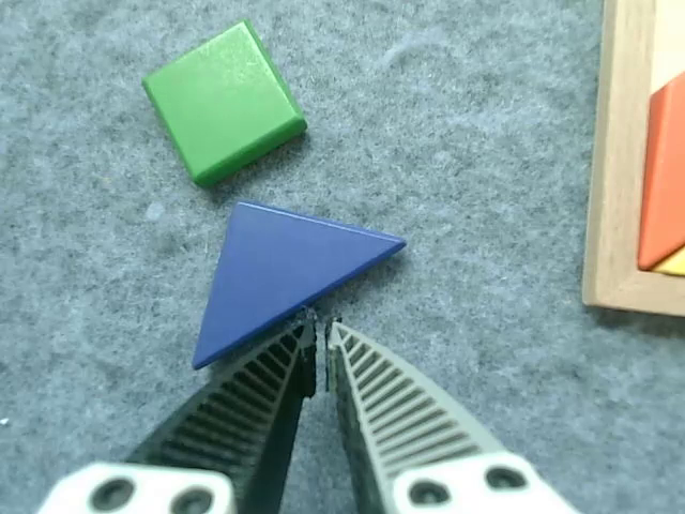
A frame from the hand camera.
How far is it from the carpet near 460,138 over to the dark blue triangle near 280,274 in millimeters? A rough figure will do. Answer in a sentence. Measured point to point, the carpet near 460,138 and the dark blue triangle near 280,274 are 63 millimetres apart.
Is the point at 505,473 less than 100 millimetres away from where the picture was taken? Yes.
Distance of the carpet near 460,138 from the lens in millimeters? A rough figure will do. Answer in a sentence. In this image, the depth of the carpet near 460,138 is roughly 136 millimetres.
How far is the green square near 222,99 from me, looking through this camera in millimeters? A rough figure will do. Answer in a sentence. In camera coordinates, the green square near 222,99 has a depth of 134 millimetres.
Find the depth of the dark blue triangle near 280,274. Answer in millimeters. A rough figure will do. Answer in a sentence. The estimated depth of the dark blue triangle near 280,274 from the camera is 127 millimetres.
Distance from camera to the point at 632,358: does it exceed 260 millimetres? No.
